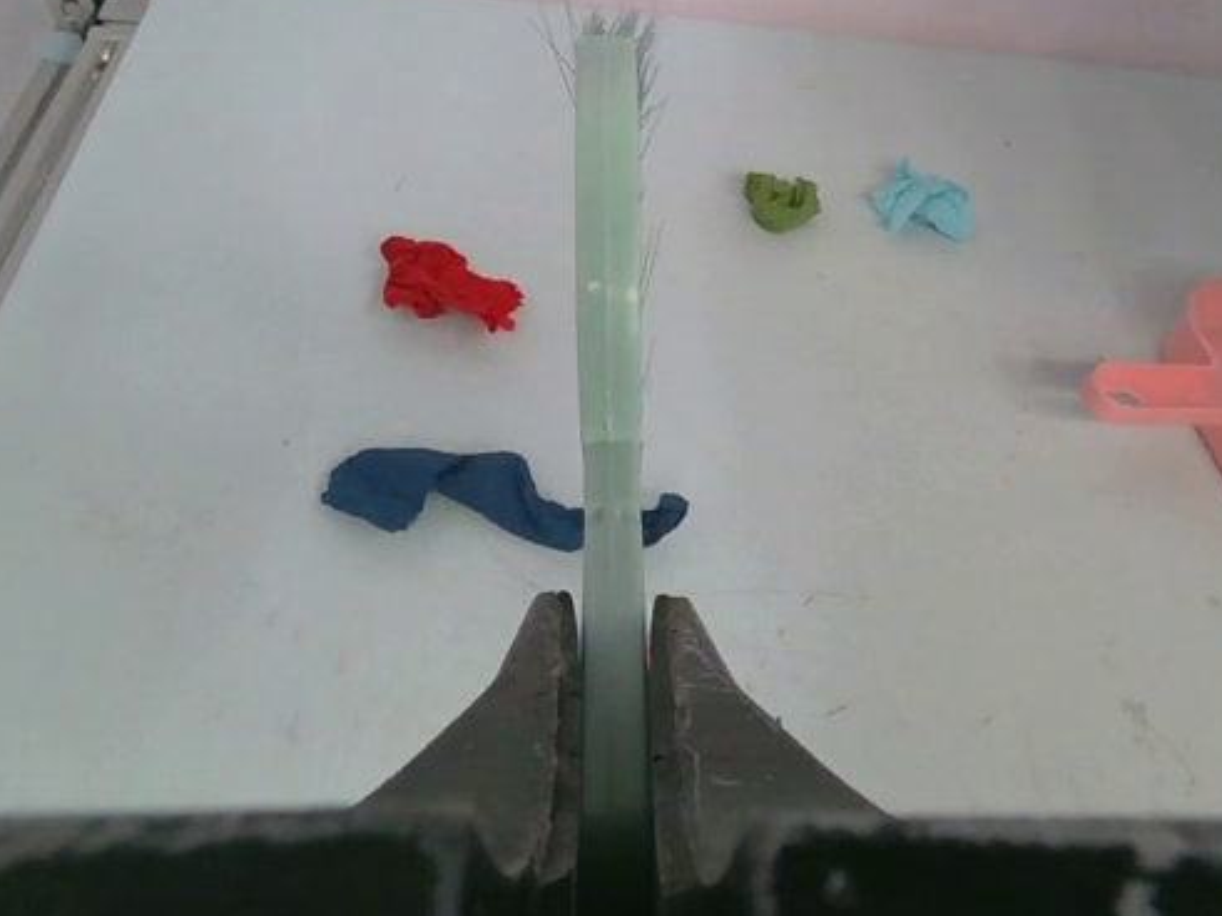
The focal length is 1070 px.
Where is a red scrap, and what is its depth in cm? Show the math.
Pixel: (436, 285)
Edge pixels: (389, 272), (522, 296)
Span in pixels = √((522 − 389)² + (296 − 272)²) = 135 px
True span ≈ 6.2 cm
Distance = focal length × true span / span in pixels = 1070 × 6.2 / 135 = 49.1 cm
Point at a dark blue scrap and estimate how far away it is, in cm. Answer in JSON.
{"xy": [384, 479], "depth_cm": 43.9}
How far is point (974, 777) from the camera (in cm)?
40.6
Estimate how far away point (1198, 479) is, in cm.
49.5
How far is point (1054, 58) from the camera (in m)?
0.666
